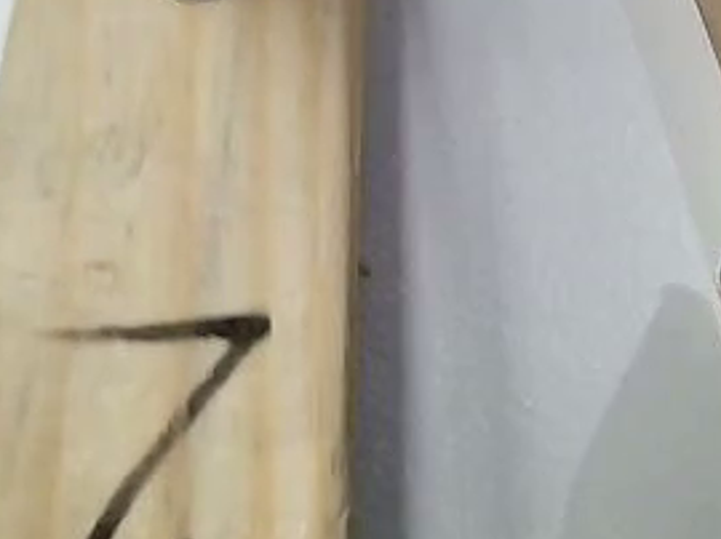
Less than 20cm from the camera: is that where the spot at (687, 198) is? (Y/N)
Y
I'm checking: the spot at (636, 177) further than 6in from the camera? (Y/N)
N
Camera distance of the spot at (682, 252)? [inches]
I'd say 4.3in.
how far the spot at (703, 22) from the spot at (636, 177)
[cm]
Around 2.6cm, point to point.
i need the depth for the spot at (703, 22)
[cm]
About 11.5cm.
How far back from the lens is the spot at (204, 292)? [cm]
Looks like 7.6cm.
